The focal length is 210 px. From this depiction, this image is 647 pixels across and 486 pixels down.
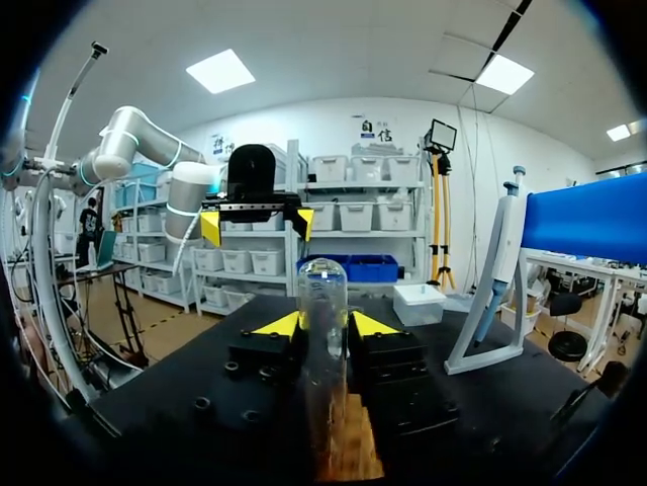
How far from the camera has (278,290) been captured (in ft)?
6.888

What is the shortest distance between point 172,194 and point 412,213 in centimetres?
204.6

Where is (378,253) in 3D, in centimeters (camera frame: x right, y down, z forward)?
(54.8, 18.4, 226.2)

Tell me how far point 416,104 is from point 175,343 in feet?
11.981

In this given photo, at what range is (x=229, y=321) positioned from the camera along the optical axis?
1.514ft

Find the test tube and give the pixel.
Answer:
[321, 304]

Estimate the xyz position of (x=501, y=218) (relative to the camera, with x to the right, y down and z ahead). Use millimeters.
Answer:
(242, -25, 223)

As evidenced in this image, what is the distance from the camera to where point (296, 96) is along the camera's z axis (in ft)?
7.332

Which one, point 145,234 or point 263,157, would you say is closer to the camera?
point 263,157

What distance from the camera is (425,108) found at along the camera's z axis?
2.136 metres

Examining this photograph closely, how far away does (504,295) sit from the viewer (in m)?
1.924

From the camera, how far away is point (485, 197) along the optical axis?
2069 millimetres

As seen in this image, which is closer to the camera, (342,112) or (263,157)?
(263,157)

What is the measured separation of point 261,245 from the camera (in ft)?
7.691

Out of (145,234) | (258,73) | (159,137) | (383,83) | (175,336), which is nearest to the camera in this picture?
(159,137)

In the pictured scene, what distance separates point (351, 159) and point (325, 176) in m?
0.281

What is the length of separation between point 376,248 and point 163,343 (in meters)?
2.347

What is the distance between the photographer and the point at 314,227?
1781mm
